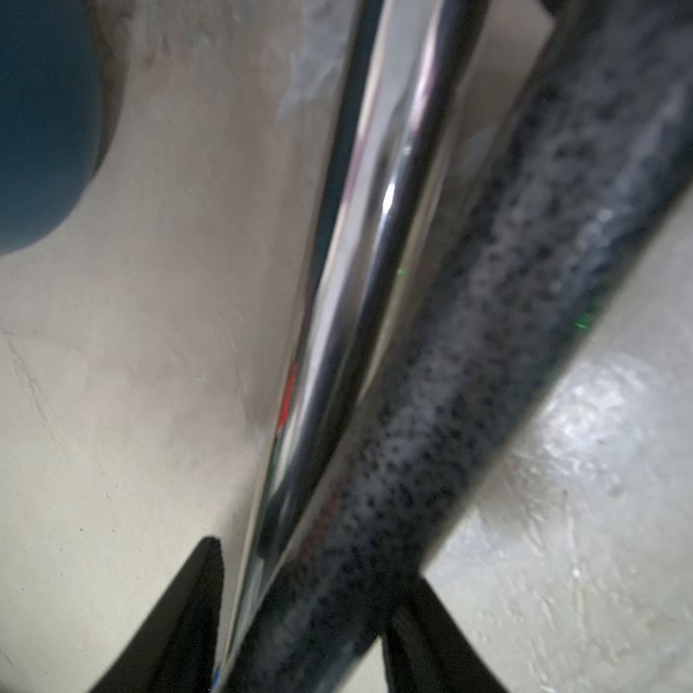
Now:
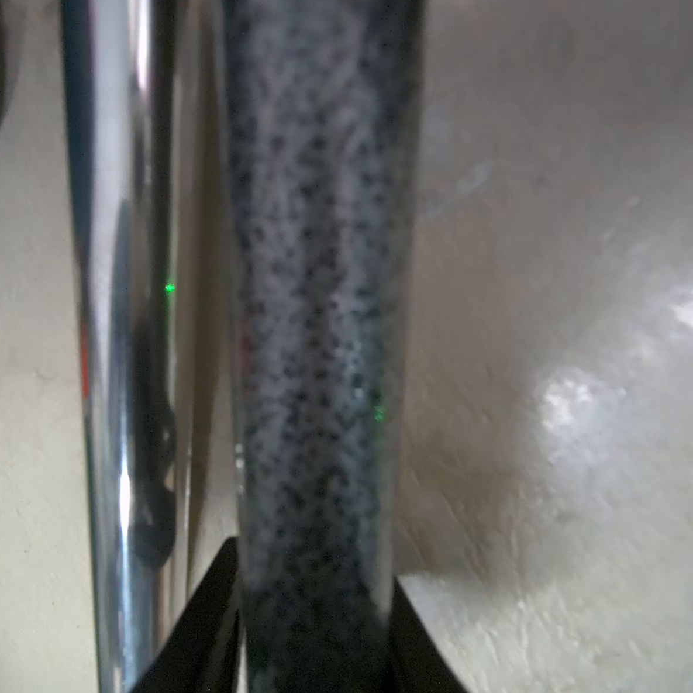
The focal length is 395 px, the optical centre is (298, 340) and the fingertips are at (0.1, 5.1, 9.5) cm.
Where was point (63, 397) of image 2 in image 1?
[151, 392]
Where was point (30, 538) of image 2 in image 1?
[118, 519]
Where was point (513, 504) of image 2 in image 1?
[568, 480]
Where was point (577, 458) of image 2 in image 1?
[628, 436]
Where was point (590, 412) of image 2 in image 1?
[640, 394]
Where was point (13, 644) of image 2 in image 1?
[98, 615]
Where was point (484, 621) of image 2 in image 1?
[541, 589]
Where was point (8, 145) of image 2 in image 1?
[109, 177]
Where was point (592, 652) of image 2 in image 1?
[645, 618]
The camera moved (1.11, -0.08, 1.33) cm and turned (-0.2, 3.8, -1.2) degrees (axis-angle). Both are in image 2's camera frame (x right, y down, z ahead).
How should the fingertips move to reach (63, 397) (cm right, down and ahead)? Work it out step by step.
Same point in image 1: (151, 392)
Lens distortion: small
Without the rotation = (151, 392) rotated by (0.2, -3.8, 1.2) degrees = (119, 389)
Disparity in x = 119 - 63 = 56 px
Pixels from centre = 119 - 298 = -179 px
Depth = (focal length * move right - pixels from centre * move ahead) / disparity = (395 * 1.11 - (-179) * 1.33) / 56 = (438.45 - (-238.07)) / 56 = 676.52 / 56 = 12.1 cm
Right of the camera = (x - centre x) * depth / focal length = (63 - 298) * 12.1 / 395 = -7.2 cm
Down from the camera = (y - centre y) * depth / focal length = (397 - 340) * 12.1 / 395 = 1.7 cm
From the fingertips = (right, down, depth) - fingertips = (-7.2, 1.7, 12.1) - (0.1, 5.1, 9.5) = (-7.3, -3.4, 2.6) cm
Is that point where the fingertips would close? no
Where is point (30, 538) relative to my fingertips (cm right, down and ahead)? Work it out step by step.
Same point in image 1: (118, 519)
Lens distortion: small
Without the rotation = (118, 519) rotated by (0.2, -3.8, 1.2) degrees = (82, 519)
Disparity in x = 82 - 30 = 52 px
Pixels from centre = 82 - 298 = -216 px
Depth = (focal length * move right - pixels from centre * move ahead) / disparity = (395 * 1.11 - (-216) * 1.33) / 52 = (438.45 - (-287.28)) / 52 = 725.73 / 52 = 14.0 cm
Right of the camera: about -9.5 cm
Down from the camera: about 6.5 cm
From the fingertips = (right, down, depth) - fingertips = (-9.5, 6.5, 14.0) - (0.1, 5.1, 9.5) = (-9.6, 1.4, 4.5) cm
Is that point where the fingertips would close? no
